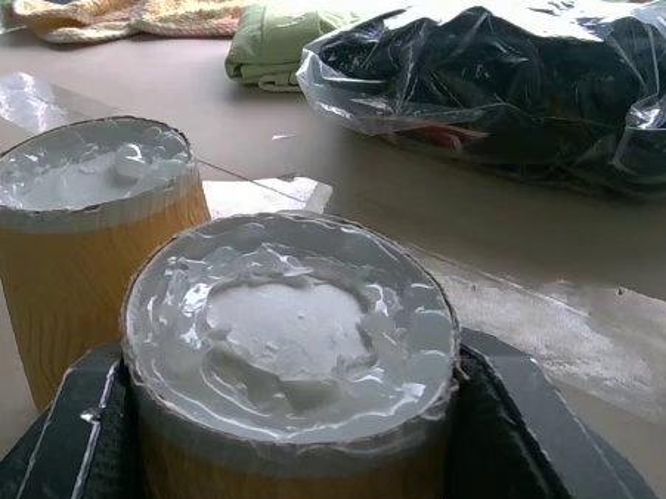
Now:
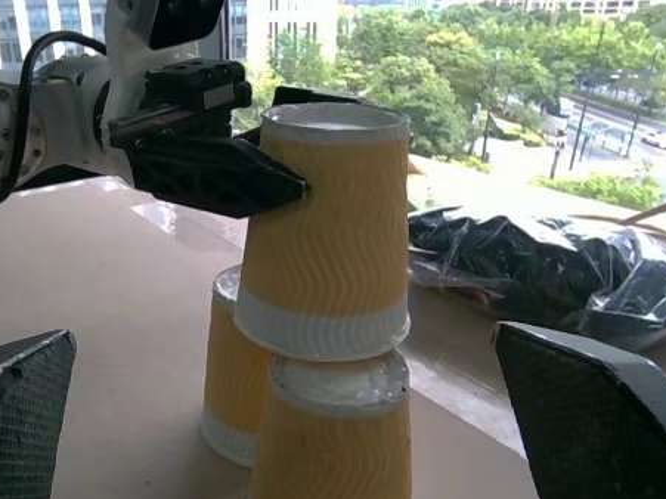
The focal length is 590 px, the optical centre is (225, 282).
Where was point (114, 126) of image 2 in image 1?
out of view
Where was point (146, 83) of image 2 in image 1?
out of view
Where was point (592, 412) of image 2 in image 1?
on the gripper
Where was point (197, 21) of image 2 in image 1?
out of view
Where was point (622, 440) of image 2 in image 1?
on the gripper
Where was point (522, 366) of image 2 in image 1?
on the gripper
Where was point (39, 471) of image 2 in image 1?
on the gripper
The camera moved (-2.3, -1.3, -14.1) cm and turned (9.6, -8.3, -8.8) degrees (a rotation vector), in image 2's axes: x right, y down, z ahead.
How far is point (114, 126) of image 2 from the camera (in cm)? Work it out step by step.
In image 1: out of view, so can't triangulate
Depth by eye ≈ 23.2 cm
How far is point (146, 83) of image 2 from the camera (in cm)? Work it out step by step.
In image 1: out of view, so can't triangulate
Depth by eye ≈ 25.5 cm
